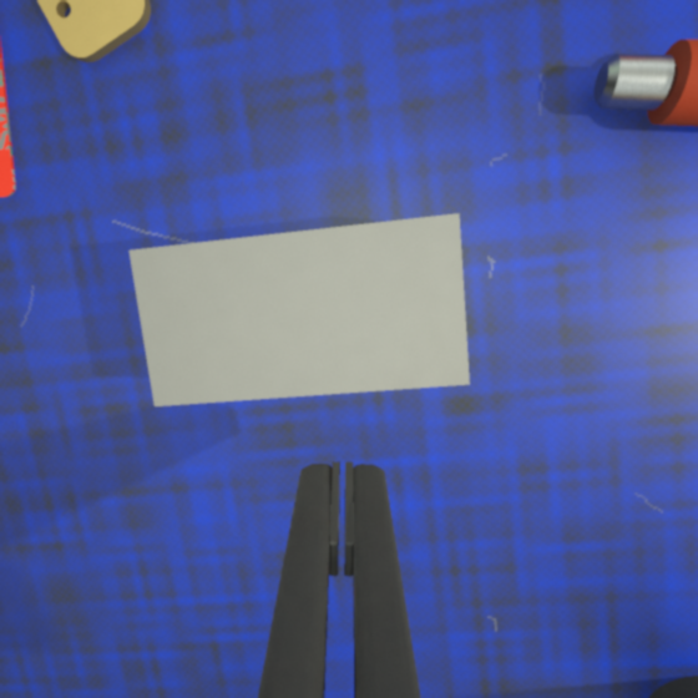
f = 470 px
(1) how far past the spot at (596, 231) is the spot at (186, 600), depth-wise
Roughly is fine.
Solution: 1 inch
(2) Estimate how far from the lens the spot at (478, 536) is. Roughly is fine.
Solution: 5 inches
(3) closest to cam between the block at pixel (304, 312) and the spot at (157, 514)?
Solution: the block at pixel (304, 312)
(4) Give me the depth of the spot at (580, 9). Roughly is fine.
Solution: 4 inches
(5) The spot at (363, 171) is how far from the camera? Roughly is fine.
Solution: 5 inches
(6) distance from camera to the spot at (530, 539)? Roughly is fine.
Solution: 5 inches
